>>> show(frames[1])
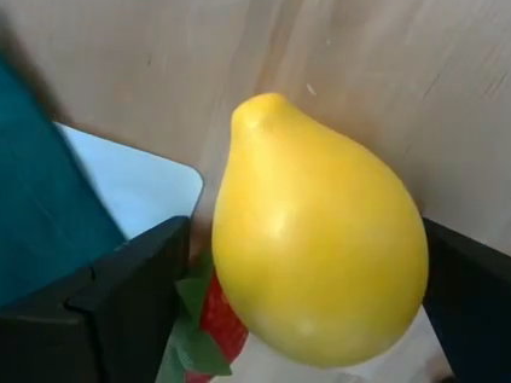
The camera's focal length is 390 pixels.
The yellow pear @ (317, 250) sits seven centimetres from the camera.
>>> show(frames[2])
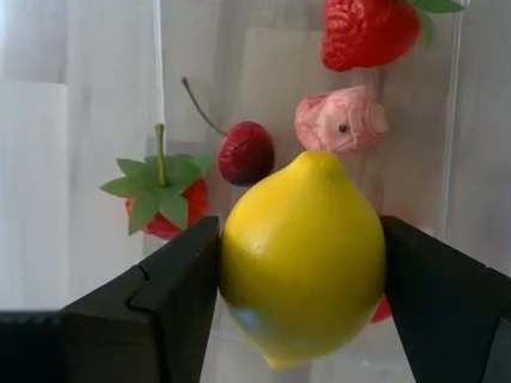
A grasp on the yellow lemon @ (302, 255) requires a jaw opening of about four centimetres.
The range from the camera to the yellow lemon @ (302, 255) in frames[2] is nine centimetres.
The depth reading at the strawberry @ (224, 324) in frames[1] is ten centimetres.
